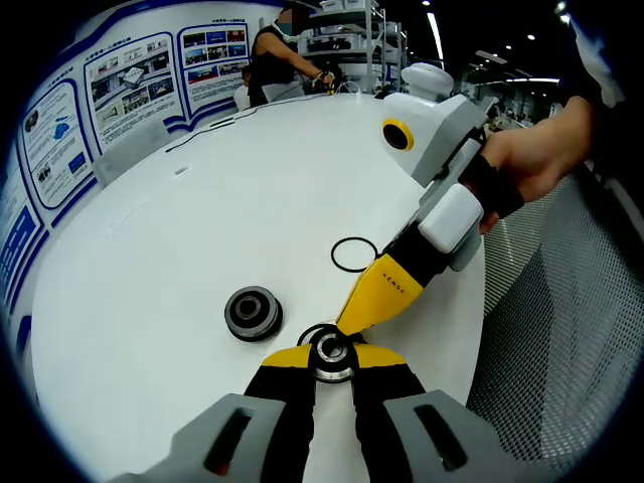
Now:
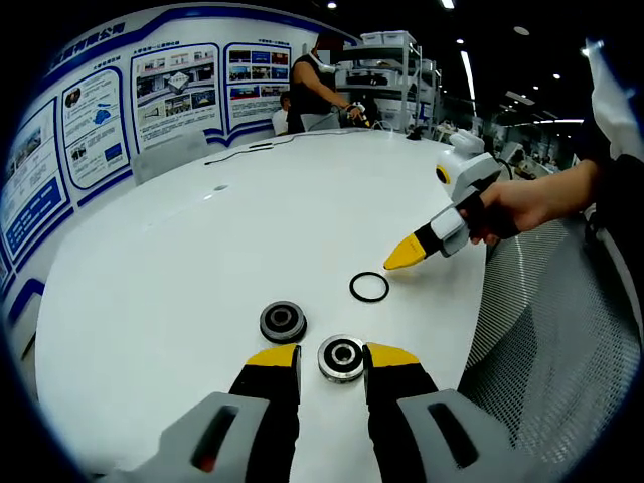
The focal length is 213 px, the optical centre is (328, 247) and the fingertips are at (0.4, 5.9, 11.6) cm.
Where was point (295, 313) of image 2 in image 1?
[265, 300]
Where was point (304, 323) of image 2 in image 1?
[278, 312]
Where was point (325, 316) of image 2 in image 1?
[304, 299]
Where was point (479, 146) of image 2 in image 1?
[448, 84]
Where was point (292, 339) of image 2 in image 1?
[266, 334]
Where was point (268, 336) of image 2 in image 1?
[236, 334]
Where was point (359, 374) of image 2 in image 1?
[348, 375]
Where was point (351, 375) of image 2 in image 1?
[341, 376]
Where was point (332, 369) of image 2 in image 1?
[319, 368]
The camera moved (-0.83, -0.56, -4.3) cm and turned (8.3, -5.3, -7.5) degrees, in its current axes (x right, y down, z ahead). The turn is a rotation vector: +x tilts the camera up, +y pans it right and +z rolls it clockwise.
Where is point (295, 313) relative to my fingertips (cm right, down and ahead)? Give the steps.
Match in image 1: (265, 300)
Lens distortion: too large to triangulate
Depth ≈ 19.0 cm
Right of the camera ≈ -3.0 cm
Down from the camera ≈ 6.2 cm
Offset = (right, down, depth) - fingertips = (-3.0, 6.2, 19.0) - (0.4, 5.9, 11.6) = (-3.4, 0.3, 7.4) cm
Would the fingertips close on that exact spot? no
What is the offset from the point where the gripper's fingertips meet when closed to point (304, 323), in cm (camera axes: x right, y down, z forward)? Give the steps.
Match in image 1: (278, 312)
Lens distortion: too large to triangulate
Depth ≈ 18.9 cm
Right of the camera ≈ -2.2 cm
Down from the camera ≈ 7.1 cm
Offset = (right, down, depth) - fingertips = (-2.2, 7.1, 18.9) - (0.4, 5.9, 11.6) = (-2.6, 1.2, 7.3) cm
Would the fingertips close on that exact spot? no
